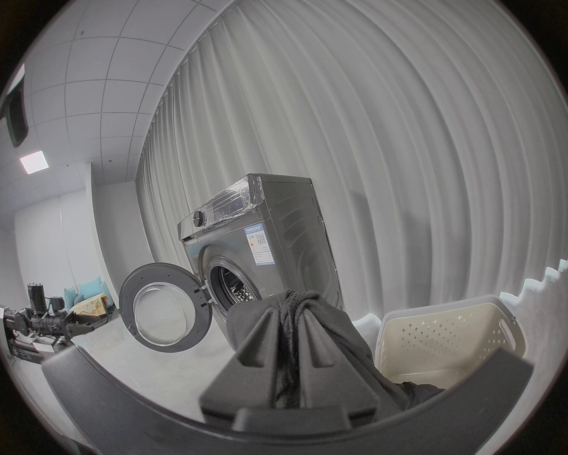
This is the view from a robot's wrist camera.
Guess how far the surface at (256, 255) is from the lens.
41.2 centimeters
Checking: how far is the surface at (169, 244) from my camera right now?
203.4 centimeters
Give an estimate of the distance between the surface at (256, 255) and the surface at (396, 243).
61.0 centimeters
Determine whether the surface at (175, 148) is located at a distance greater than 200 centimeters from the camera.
No
